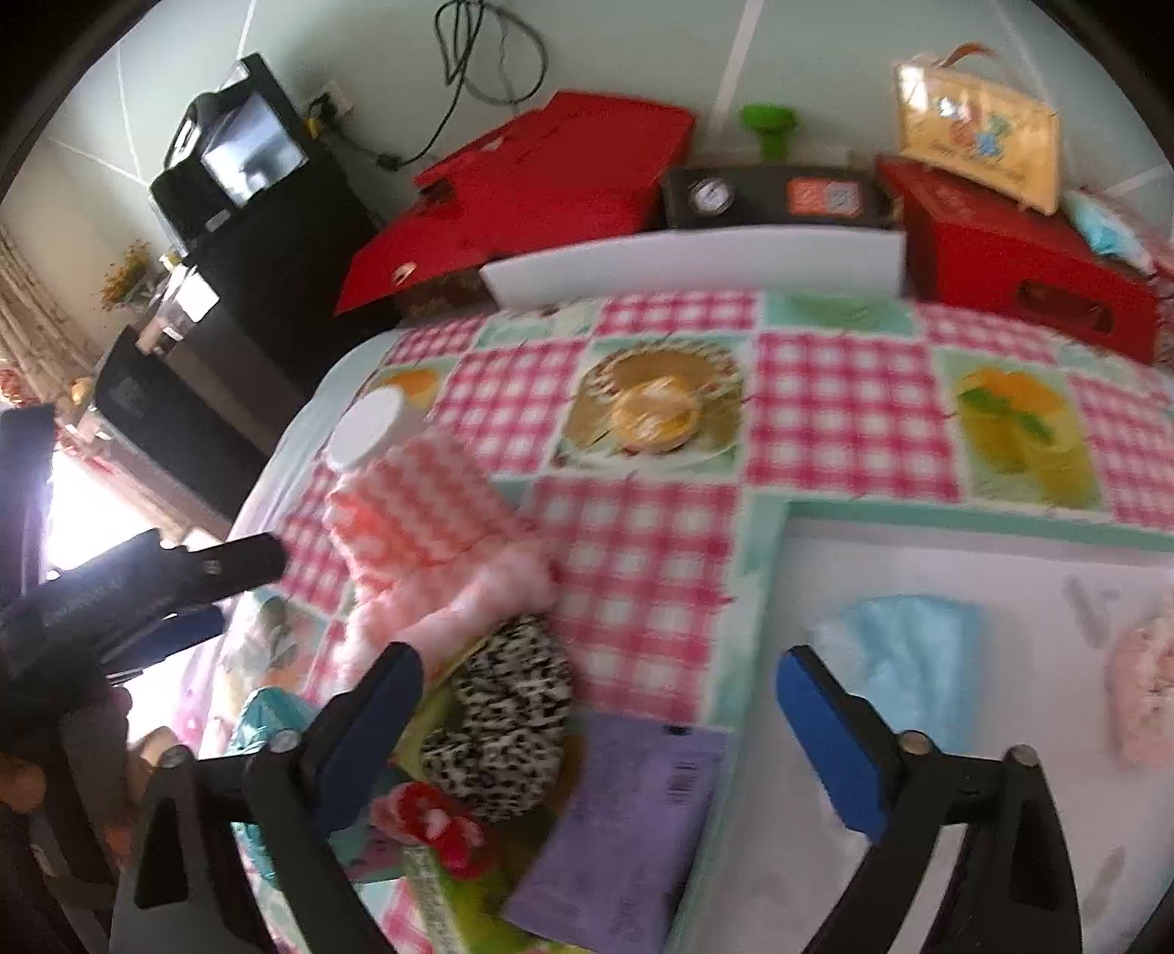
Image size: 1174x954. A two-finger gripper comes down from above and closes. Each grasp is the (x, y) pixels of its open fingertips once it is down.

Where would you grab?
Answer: [[600, 442], [715, 404]]

